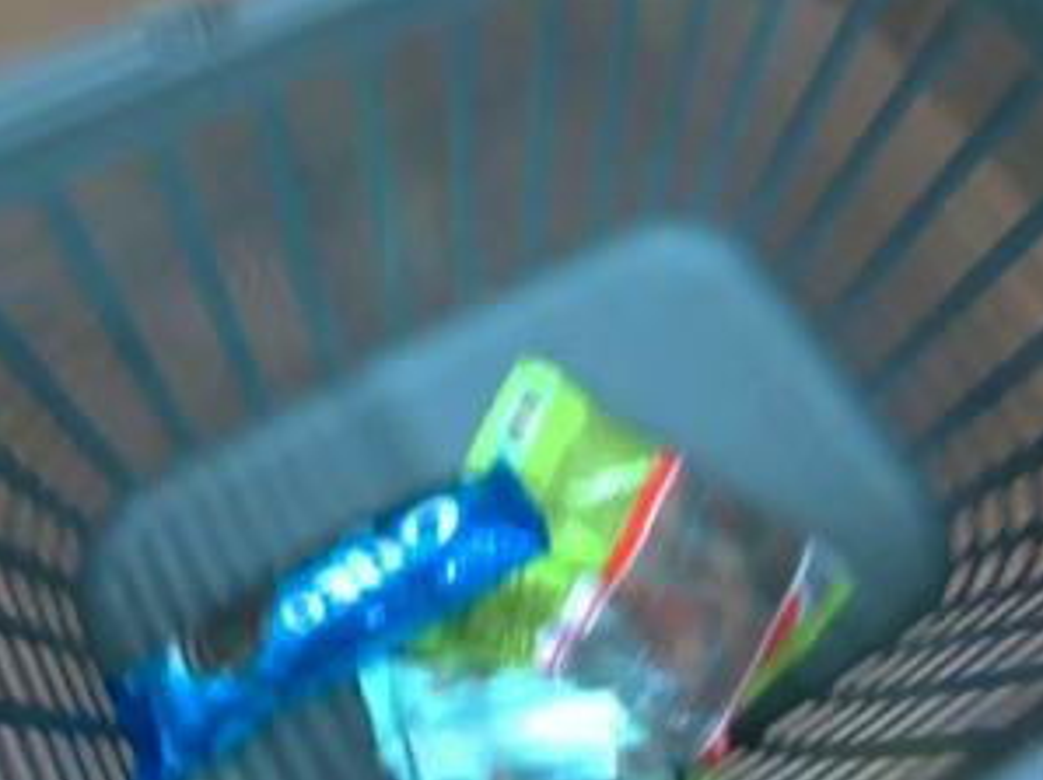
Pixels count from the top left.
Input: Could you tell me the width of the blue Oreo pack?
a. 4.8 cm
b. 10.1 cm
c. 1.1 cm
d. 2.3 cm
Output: a.
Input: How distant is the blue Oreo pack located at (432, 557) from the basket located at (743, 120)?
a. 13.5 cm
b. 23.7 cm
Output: b.
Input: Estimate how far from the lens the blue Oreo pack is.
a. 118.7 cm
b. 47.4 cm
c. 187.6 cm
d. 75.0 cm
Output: b.
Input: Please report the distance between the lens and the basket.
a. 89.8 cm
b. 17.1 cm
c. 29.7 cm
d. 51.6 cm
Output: d.
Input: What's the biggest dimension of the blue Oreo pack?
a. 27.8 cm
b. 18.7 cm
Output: b.
